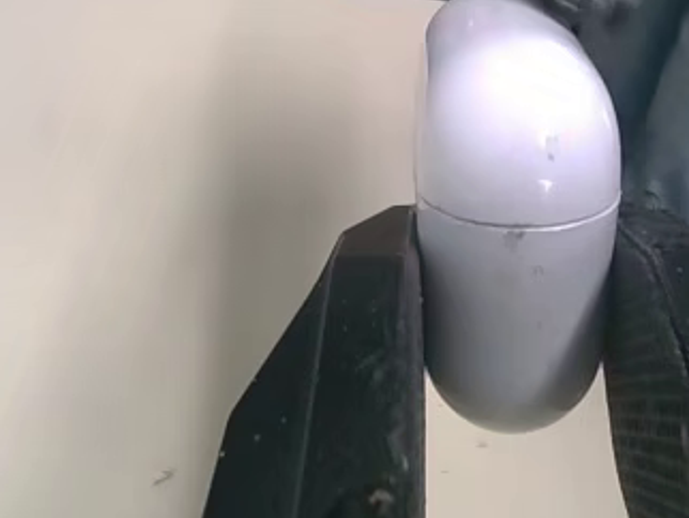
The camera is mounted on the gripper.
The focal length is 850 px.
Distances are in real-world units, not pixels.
The distance from pixel (343, 315) to pixel (559, 394) is 1.0 in.
The direct distance between pixel (482, 65) and pixel (43, 298) works out to 7.7 in.
Comparing pixel (185, 491) and pixel (461, 262), the smaller distance from the camera belongs to pixel (461, 262).
Pixel (103, 193) sits 11.5 in from the camera.
Pixel (461, 262) and pixel (103, 193) are 9.2 in apart.
In this image, the depth of pixel (559, 394) is roughly 3.3 in.
Measured from the camera, the closer of pixel (482, 65) and pixel (43, 298) is pixel (482, 65).
